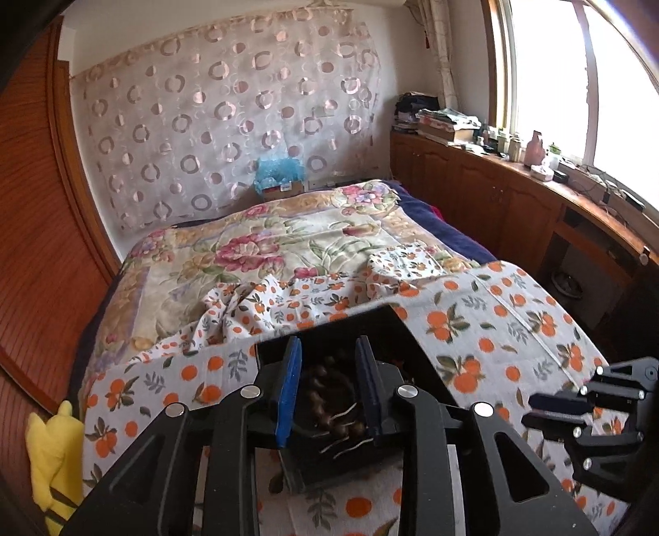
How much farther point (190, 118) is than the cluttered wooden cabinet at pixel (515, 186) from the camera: 0.31 m.
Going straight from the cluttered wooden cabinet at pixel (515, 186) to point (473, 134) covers 0.60 m.
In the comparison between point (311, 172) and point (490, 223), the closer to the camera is point (490, 223).
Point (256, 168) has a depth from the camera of 1.73 m.
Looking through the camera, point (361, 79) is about 1.48 m away.
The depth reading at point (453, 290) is 0.31 m.
